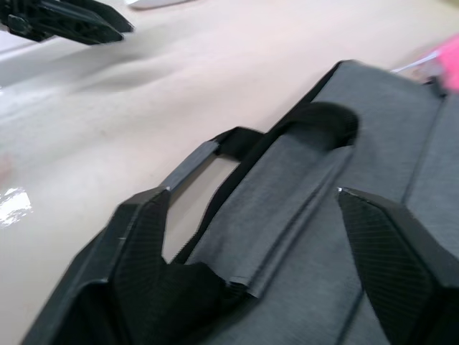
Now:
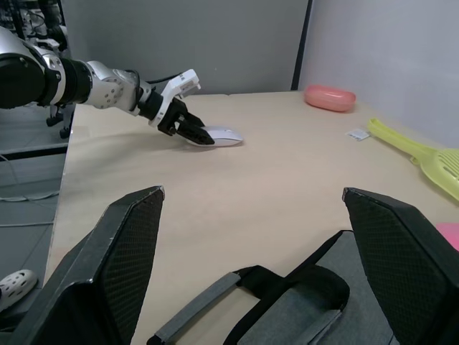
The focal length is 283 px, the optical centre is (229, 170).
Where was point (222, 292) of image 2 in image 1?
[198, 165]
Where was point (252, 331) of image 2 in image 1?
[237, 194]
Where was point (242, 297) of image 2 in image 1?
[225, 166]
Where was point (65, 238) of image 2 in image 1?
out of view
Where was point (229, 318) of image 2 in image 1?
[211, 191]
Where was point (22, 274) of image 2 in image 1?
hidden
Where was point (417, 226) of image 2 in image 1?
on the gripper
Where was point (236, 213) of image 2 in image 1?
[203, 77]
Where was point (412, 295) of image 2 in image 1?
on the gripper
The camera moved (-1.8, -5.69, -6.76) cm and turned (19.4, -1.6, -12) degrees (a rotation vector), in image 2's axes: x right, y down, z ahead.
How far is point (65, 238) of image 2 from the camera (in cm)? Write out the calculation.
Match in image 1: out of view, so can't triangulate
Depth by eye ~ 32.4 cm
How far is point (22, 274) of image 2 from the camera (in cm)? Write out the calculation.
Match in image 1: hidden, so can't triangulate
Depth by eye ~ 99.2 cm
